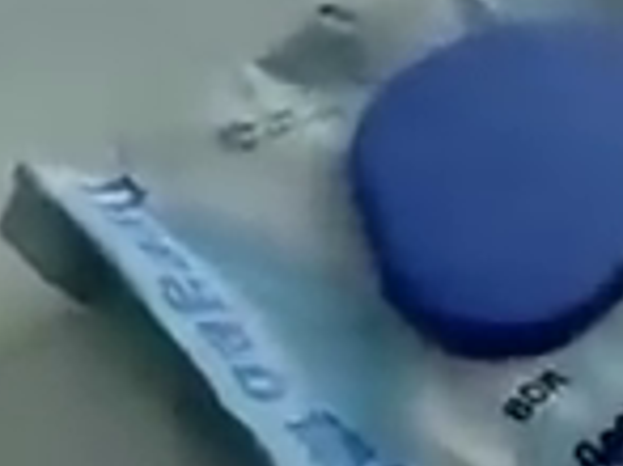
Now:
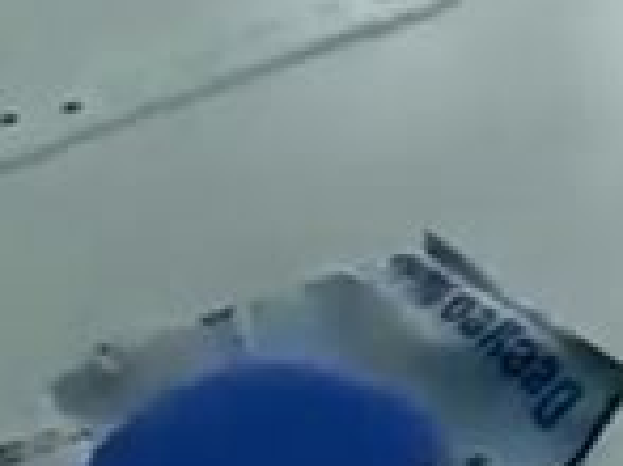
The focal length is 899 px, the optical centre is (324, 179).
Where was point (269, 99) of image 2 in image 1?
out of view
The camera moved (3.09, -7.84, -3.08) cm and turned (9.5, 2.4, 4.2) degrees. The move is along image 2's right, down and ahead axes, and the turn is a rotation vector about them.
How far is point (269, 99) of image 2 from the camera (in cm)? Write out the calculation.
Same point in image 1: out of view, so can't triangulate
Depth ≈ 43.8 cm
